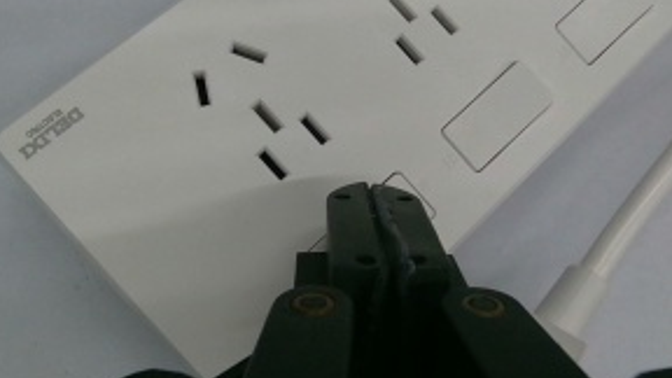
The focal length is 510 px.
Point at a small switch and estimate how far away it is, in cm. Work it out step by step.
Location: (505, 108)
Edges: (478, 94), (517, 135)
Span in pixels = sqrt((517 - 478)^2 + (135 - 94)^2) = 57 px
Actual span ≈ 1.4 cm
Depth = focal length * actual span / span in pixels = 510 * 1.4 / 57 = 12.5 cm
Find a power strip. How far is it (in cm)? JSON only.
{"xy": [402, 66], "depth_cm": 12.3}
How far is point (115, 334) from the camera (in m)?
0.13
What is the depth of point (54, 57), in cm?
13.4
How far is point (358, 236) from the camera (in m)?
0.09
